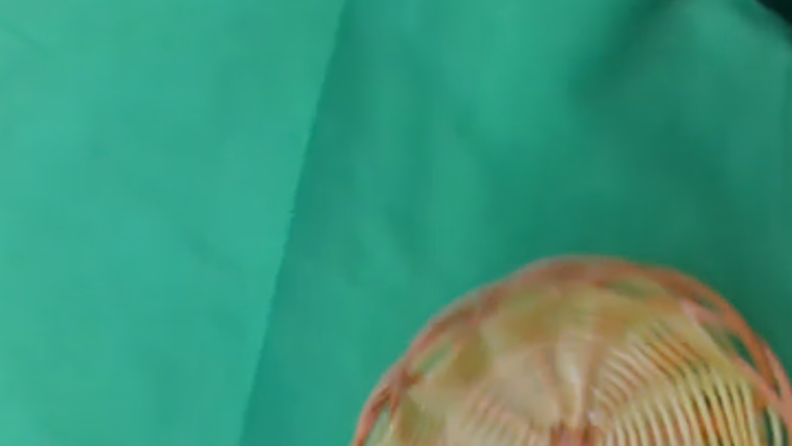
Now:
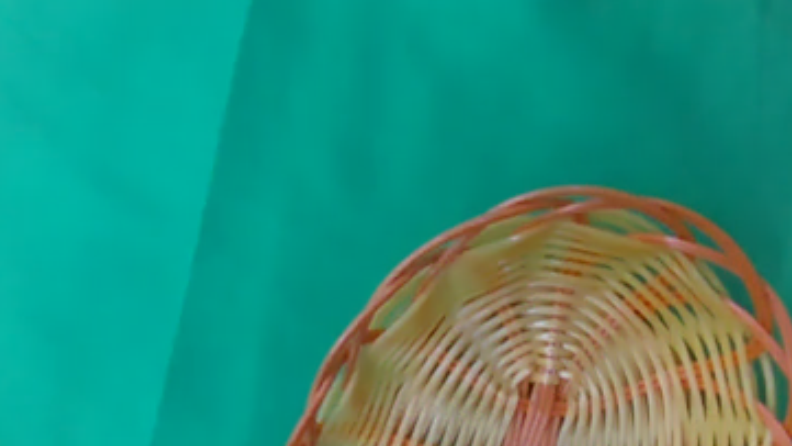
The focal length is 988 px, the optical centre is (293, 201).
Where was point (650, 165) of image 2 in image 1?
[676, 232]
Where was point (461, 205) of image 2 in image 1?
[502, 266]
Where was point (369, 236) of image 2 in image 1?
[420, 293]
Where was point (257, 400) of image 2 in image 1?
[324, 433]
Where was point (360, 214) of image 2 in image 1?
[413, 274]
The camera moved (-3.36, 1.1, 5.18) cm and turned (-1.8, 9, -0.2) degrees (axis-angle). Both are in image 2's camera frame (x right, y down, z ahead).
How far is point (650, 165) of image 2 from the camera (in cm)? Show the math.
In image 1: (676, 232)
Lens distortion: small
Without the rotation = (676, 232) rotated by (1.8, -9, 0.2) degrees = (506, 201)
Parallax in x = 506 - 650 = -144 px
Pixels from centre = 506 - 293 = 213 px
Depth = (focal length * move right - pixels from centre * move ahead) / parallax = (988 * (-3.36) - 213 * 5.18) / (-144) = (-3319.68 - 1103.34) / (-144) = -4423.02 / (-144) = 30.7 cm
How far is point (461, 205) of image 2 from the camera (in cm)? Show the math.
In image 1: (502, 266)
Lens distortion: small
Without the rotation = (502, 266) rotated by (1.8, -9, 0.2) degrees = (343, 234)
Parallax in x = 343 - 461 = -118 px
Pixels from centre = 343 - 293 = 50 px
Depth = (focal length * move right - pixels from centre * move ahead) / parallax = (988 * (-3.36) - 50 * 5.18) / (-118) = (-3319.68 - 259) / (-118) = -3578.68 / (-118) = 30.3 cm
